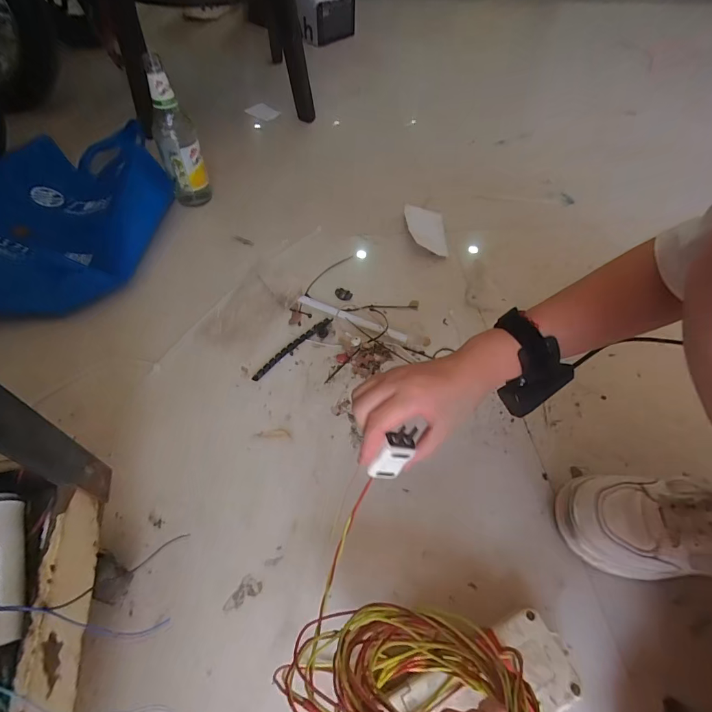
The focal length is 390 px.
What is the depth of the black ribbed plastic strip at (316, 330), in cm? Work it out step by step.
Opposite edges: (252, 375), (331, 323)
True span ≈ 14.3 cm
Apparent span = sqrt((331 - 252)^2 + (375 - 323)^2) = 95 px
Distance = focal length * true span / apparent span = 390 * 14.3 / 95 = 58.7 cm
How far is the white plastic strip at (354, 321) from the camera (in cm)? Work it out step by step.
Opposite edges: (298, 298), (407, 341)
True span ≈ 18.7 cm
Apparent span = sqrt((407 - 298)^2 + (341 - 298)^2) = 117 px
Distance = focal length * true span / apparent span = 390 * 18.7 / 117 = 62.3 cm
